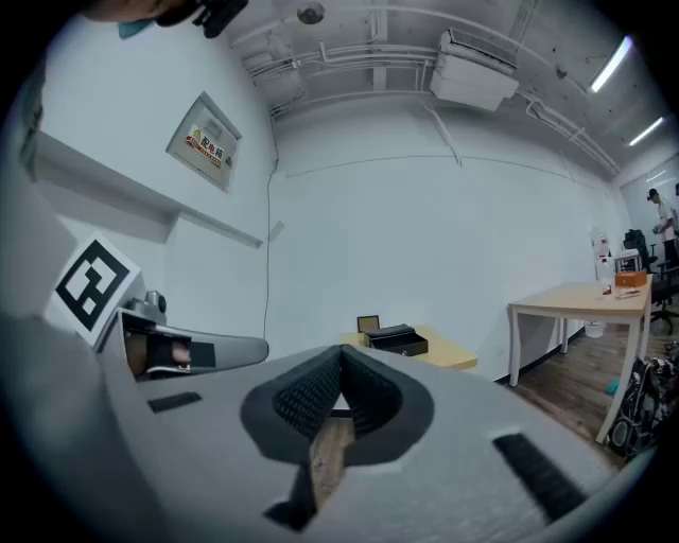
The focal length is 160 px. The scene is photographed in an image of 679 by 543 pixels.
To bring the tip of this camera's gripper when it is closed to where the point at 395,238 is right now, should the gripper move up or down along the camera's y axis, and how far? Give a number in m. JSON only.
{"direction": "up", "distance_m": 0.272}

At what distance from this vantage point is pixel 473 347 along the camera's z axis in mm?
921

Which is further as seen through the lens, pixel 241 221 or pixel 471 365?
pixel 241 221

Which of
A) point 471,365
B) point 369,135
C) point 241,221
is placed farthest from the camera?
point 369,135

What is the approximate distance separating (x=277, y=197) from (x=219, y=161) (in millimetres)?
578

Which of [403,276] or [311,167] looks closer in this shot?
[403,276]

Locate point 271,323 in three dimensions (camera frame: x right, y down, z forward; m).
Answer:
(-0.557, 0.449, 1.184)

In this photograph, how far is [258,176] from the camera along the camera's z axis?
1149mm

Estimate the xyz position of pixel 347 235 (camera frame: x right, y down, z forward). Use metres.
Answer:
(0.051, -0.241, 1.184)

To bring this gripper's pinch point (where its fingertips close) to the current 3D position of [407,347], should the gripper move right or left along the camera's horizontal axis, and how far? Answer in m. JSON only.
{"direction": "right", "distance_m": 0.285}

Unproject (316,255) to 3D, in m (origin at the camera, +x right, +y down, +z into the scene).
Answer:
(-0.182, -0.098, 1.203)

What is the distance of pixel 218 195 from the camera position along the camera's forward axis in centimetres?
77.4

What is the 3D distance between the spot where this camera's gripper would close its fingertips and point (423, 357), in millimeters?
644

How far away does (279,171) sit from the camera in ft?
4.465

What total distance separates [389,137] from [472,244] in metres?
1.227

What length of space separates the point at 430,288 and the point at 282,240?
1193mm

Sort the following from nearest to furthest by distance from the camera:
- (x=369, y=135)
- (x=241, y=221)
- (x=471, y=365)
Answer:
(x=471, y=365) < (x=241, y=221) < (x=369, y=135)

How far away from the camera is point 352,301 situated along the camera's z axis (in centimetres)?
111.5

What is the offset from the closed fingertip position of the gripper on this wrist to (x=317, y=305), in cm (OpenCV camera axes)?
(-16.1, 22.6, 104.2)

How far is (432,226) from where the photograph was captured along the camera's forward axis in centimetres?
109.2

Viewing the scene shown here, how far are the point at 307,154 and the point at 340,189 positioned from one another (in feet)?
1.876

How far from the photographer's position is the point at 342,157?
1292 mm

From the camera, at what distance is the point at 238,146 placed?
0.906 metres

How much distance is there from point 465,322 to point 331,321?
98.5 cm

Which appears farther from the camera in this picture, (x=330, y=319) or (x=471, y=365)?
(x=330, y=319)

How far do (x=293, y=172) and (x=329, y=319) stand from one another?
134.9cm

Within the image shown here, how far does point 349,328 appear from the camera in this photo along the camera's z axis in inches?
43.02
